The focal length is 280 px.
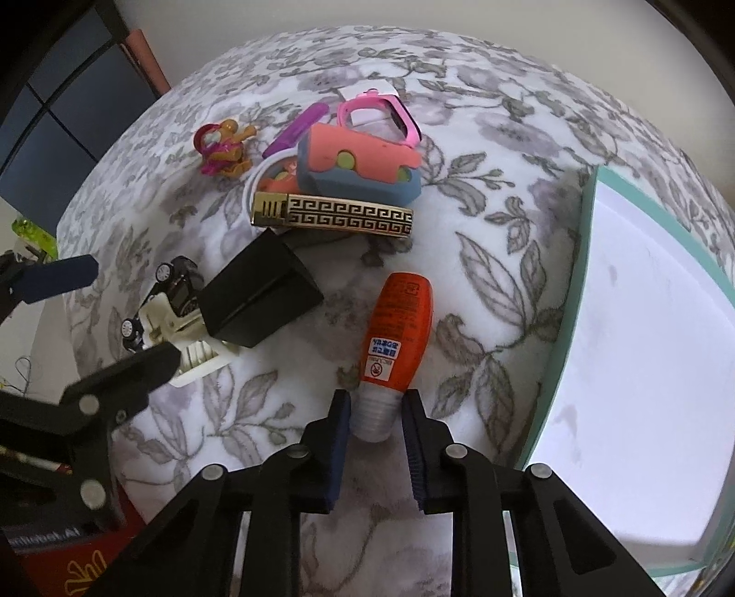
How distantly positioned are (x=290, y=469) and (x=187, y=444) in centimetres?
11.1

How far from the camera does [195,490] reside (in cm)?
5.5

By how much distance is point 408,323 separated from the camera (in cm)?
11.4

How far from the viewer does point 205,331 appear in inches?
4.61

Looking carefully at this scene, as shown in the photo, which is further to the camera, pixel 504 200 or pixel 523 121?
pixel 523 121

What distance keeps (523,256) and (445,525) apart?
0.146 metres

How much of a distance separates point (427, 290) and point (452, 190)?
80 millimetres

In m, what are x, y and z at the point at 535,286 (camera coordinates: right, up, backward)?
(0.088, 0.020, -0.134)

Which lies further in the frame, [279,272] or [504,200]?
[504,200]

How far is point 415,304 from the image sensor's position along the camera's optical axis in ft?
0.387

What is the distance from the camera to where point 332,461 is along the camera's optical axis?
0.076 meters

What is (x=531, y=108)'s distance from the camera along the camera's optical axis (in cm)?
17.7

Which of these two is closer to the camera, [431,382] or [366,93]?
[431,382]

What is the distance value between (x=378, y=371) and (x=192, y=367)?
108 mm

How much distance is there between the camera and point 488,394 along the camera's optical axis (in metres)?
0.123

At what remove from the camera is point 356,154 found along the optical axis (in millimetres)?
123

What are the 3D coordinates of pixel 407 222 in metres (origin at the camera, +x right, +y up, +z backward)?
(0.018, 0.051, -0.136)

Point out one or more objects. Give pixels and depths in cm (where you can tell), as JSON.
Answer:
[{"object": "teal-rimmed white tray", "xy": [573, 296]}, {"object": "pink-and-blue toy", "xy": [358, 168], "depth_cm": 12.5}, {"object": "gold patterned lighter", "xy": [333, 215], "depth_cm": 12.2}, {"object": "orange glue bottle", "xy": [398, 329], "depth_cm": 11.4}, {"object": "dark cabinet", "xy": [50, 106]}]
